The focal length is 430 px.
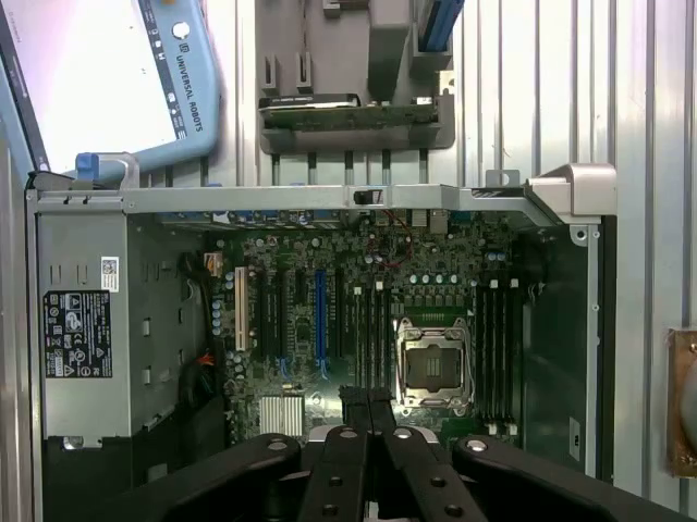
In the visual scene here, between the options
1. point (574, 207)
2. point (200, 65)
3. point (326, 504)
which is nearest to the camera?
point (326, 504)

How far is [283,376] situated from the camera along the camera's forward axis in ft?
1.632

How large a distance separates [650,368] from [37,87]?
2.601 feet

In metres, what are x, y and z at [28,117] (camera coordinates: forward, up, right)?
(0.486, 0.170, -0.365)

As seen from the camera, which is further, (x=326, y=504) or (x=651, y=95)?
(x=651, y=95)

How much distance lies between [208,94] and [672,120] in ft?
1.811

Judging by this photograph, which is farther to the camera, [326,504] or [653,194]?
[653,194]

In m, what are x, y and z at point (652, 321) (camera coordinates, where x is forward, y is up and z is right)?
(0.510, -0.067, 0.367)

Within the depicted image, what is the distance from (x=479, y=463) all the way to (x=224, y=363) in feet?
1.423

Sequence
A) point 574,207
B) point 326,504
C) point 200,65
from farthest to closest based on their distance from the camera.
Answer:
1. point 200,65
2. point 574,207
3. point 326,504

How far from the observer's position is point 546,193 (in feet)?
1.112

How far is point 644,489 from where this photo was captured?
514 mm

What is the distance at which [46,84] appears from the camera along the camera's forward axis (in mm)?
491

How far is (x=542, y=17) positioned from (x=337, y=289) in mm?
411

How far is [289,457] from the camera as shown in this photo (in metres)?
0.096

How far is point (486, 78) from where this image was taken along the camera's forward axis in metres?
0.516

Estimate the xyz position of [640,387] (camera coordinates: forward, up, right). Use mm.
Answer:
(508, -146, 351)

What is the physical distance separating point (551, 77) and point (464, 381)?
379mm

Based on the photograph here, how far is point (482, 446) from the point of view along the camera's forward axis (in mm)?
102

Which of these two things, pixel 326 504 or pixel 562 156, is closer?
pixel 326 504

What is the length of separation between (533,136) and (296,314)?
1.166 feet

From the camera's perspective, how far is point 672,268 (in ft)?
1.684

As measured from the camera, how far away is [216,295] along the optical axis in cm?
49.4
